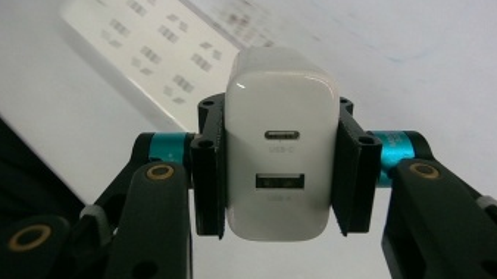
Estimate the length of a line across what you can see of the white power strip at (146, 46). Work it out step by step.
Real size ≈ 8.9 cm
Edges: (122, 76), (184, 2)
Apparent size = √((184 − 122)² + (76 − 2)²) = 97 px
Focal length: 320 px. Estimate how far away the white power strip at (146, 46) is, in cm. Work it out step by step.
Depth = focal length × real size ÷ apparent size = 320 × 8.9 ÷ 97 = 29.4 cm
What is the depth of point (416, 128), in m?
0.281
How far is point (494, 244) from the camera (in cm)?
5.0
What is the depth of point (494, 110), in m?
0.272
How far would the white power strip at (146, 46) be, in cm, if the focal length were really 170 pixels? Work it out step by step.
Depth = focal length × real size ÷ apparent size = 170 × 8.9 ÷ 97 = 15.6 cm
